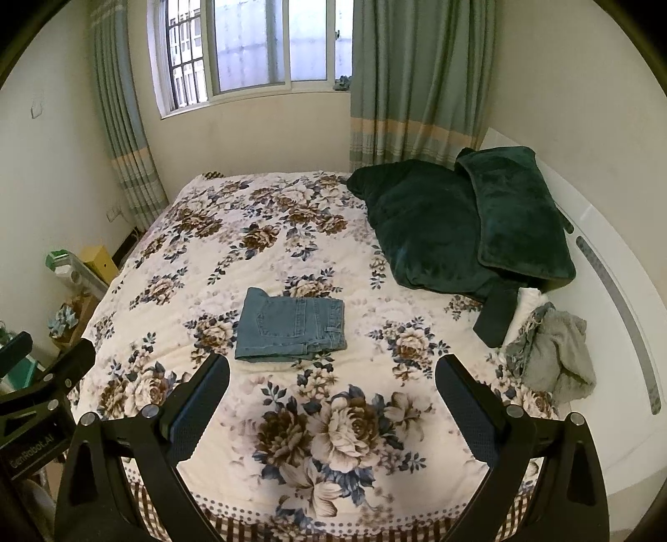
Estimate the real-world distance between the spot at pixel <374, 439> and the spot at pixel <527, 230>. Give it in cm.
87.7 cm
Looking at this photo, what's the depth of the spot at pixel <465, 346>? Give it in cm.
76.8 cm
The spot at pixel <289, 117> to the spot at pixel <465, 346>, how far? Give it in cm.
170.3 cm
The spot at pixel <266, 317> is how far from the camera? Give it in cm.
80.2 cm
What's the distance between the spot at pixel <447, 229> and the spot at pixel <266, 317>? Give it in cm.
71.5 cm
The spot at pixel <289, 117> — depth? Give it in cm.
145.0 cm
